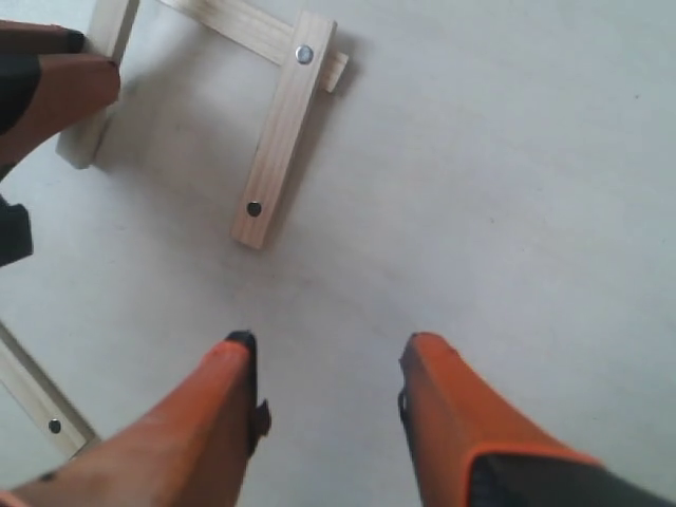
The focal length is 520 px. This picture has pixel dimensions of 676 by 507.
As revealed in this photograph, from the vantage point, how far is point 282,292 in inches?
10.11

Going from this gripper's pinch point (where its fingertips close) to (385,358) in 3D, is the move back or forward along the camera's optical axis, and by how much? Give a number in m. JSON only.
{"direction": "forward", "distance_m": 0.128}

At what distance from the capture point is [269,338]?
25.9 centimetres

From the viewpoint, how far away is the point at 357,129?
0.805 feet

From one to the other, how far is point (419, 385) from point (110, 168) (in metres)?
0.224

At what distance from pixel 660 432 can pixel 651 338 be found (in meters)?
0.041

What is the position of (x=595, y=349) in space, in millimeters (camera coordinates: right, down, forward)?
(112, 51, 228)

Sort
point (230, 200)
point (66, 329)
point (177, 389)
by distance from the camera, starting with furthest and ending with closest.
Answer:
1. point (66, 329)
2. point (230, 200)
3. point (177, 389)

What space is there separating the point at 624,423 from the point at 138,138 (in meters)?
0.264

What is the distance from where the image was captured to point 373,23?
24.2 cm

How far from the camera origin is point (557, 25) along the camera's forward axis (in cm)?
22.6

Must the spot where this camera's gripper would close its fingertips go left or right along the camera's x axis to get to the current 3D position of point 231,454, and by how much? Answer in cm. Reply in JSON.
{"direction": "left", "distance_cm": 1.8}

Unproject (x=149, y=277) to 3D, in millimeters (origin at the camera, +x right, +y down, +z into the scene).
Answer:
(-97, 23, 271)

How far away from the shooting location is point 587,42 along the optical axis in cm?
22.3

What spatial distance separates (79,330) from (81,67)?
14.3 cm

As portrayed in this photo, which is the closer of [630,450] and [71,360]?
[630,450]

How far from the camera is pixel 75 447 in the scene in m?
0.276

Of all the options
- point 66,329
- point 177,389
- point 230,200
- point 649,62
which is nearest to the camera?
point 177,389

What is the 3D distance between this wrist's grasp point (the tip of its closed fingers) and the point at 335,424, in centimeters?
14.8

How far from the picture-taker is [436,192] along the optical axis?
23.9 cm

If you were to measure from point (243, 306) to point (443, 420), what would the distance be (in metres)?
0.184

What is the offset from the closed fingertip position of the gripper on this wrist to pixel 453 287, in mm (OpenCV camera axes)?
(54, -6, 120)

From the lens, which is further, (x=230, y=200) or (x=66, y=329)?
(x=66, y=329)

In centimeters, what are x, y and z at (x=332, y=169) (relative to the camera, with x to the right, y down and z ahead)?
(-0.2, -3.0, 24.9)

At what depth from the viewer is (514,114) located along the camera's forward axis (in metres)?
0.231

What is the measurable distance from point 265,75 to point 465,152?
0.102 metres

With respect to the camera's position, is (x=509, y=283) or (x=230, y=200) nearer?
(x=509, y=283)
